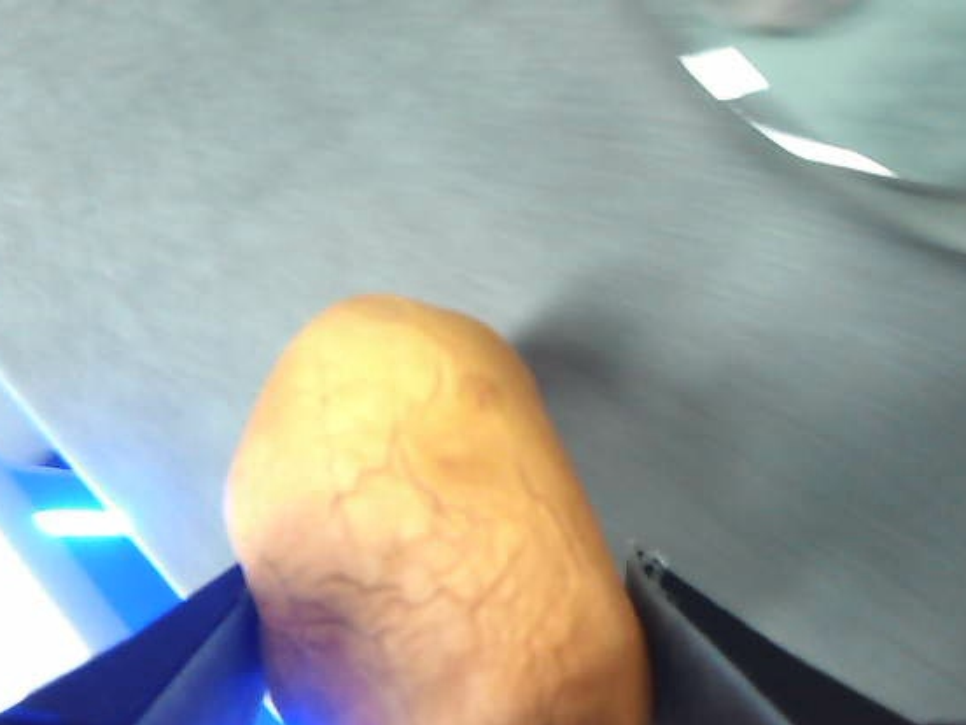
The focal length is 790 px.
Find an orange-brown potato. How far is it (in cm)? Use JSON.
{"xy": [454, 631], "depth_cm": 8.8}
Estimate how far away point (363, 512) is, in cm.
9.4
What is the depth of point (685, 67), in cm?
18.7
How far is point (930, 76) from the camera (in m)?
0.168
